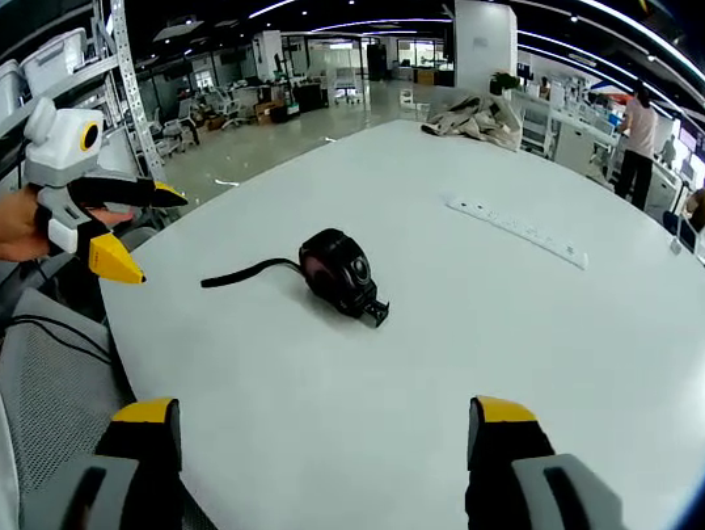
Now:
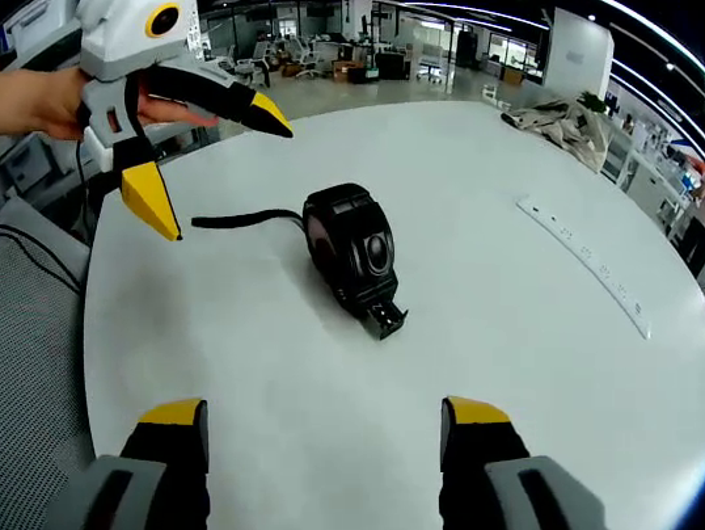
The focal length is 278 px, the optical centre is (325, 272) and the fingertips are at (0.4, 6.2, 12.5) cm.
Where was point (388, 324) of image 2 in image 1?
[379, 315]
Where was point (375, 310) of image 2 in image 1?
[367, 308]
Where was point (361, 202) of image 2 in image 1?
[341, 240]
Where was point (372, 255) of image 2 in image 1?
[358, 271]
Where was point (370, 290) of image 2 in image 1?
[361, 295]
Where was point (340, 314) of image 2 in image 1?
[342, 319]
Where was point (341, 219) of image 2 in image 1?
[332, 254]
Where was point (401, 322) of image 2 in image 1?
[387, 311]
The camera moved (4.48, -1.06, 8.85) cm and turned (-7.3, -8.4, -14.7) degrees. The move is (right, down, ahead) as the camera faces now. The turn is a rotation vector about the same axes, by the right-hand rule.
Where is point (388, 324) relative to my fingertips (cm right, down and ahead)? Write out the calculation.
Same point in image 1: (379, 315)
Lens distortion: small
Without the rotation = (379, 315) rotated by (7.3, 8.4, 14.7) degrees = (413, 298)
Disparity in y = 298 - 324 = -26 px
Pixels from centre = 298 - 272 = 26 px
Depth = (focal length * move down - pixels from centre * move ahead) / disparity = (278 * (-1.06) - 26 * 8.85) / (-26) = (-294.68 - 230.1) / (-26) = -524.78 / (-26) = 20.2 cm
Right of the camera ≈ 4.7 cm
Down from the camera ≈ 3.9 cm
From the fingertips = (right, down, depth) - fingertips = (4.7, 3.9, 20.2) - (0.4, 6.2, 12.5) = (4.3, -2.3, 7.7) cm
Between the fingers? no
